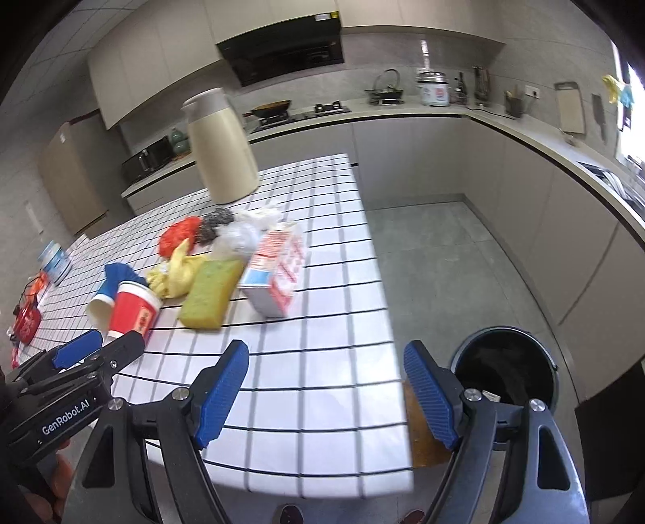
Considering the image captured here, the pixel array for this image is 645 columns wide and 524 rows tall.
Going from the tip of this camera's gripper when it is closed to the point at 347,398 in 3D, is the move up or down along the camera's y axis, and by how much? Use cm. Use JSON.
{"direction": "down", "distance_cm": 6.5}

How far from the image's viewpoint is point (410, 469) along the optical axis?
0.434 feet

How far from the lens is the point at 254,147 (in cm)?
153.0

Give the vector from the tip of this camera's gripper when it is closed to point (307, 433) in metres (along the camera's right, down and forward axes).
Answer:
(-0.015, 0.090, 0.040)

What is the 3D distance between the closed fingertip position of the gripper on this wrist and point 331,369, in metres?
0.092

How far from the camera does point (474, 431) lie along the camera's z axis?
0.173 ft

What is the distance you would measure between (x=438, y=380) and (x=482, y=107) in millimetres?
2404

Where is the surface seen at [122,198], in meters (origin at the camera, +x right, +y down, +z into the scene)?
(-1.995, -0.775, 1.738)

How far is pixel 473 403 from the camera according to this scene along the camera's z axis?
0.064m

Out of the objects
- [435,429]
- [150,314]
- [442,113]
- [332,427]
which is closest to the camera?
[435,429]

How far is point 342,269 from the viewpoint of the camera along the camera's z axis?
294 millimetres

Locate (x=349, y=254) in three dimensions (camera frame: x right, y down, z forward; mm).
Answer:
(32, -28, 310)

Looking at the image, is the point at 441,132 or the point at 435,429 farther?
the point at 441,132

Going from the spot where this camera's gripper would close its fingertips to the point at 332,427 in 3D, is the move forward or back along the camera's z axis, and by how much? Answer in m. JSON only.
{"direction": "forward", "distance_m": 0.041}

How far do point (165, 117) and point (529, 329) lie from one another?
130.50 inches

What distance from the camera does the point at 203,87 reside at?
1.531 m

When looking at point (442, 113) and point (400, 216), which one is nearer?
point (442, 113)

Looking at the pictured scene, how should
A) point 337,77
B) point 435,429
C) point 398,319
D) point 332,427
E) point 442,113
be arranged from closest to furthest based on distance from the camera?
1. point 435,429
2. point 332,427
3. point 398,319
4. point 442,113
5. point 337,77

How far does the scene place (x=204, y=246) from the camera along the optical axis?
404mm

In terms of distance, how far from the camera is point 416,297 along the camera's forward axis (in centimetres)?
129.1

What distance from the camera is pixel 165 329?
0.915 feet

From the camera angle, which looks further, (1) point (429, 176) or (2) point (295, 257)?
(1) point (429, 176)

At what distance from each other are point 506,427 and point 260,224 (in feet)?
1.223

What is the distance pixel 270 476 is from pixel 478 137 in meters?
1.908

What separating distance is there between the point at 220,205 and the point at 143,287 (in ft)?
1.007

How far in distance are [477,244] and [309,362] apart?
66.12 inches

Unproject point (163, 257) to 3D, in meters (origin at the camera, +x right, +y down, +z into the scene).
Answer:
(-0.293, -0.035, 0.381)
